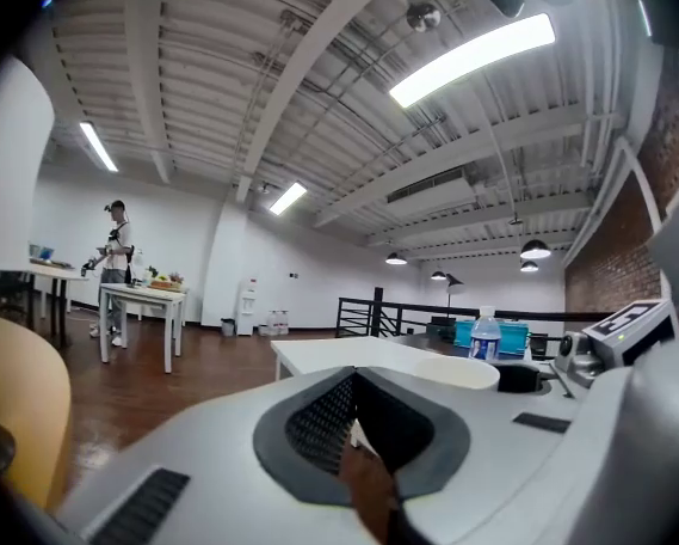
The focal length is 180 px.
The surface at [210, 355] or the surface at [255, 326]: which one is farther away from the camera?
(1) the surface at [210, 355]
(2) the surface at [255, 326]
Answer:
2
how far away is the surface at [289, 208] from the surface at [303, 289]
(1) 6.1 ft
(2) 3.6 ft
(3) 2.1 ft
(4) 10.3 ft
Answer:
1
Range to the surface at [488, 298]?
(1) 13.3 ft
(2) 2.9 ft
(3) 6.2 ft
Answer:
1
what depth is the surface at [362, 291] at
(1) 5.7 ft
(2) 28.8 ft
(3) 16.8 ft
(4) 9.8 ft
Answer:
3
